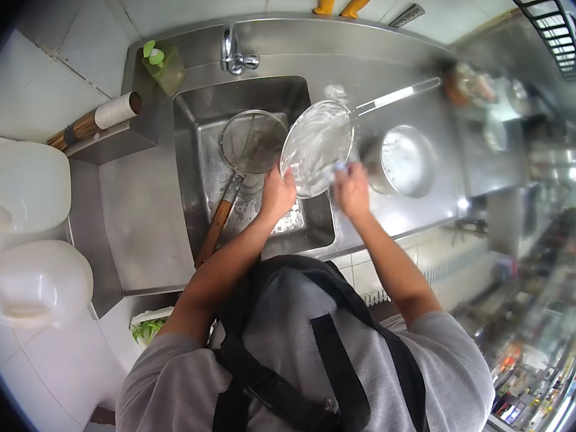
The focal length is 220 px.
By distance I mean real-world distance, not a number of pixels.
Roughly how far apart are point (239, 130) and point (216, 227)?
0.36m

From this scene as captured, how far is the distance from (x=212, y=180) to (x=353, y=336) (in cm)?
67.7

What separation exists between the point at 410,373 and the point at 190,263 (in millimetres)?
494

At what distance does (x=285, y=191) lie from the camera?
0.41m

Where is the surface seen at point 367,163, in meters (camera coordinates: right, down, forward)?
(0.202, -0.133, 0.530)

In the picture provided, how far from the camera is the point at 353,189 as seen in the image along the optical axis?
1.523 ft

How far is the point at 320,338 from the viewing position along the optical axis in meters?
0.19

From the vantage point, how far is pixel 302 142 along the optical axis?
450mm

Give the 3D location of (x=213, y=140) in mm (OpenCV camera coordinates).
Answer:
(-269, -271, 735)

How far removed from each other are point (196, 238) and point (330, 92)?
0.54m

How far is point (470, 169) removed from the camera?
603 millimetres

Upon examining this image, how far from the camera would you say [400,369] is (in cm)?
16.3

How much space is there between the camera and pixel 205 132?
0.72 metres

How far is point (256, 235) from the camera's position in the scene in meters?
0.40

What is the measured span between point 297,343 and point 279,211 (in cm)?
24.9

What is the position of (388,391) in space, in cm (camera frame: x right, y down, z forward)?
(8.4, 15.5, 13.3)

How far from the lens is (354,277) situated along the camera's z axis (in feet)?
4.91
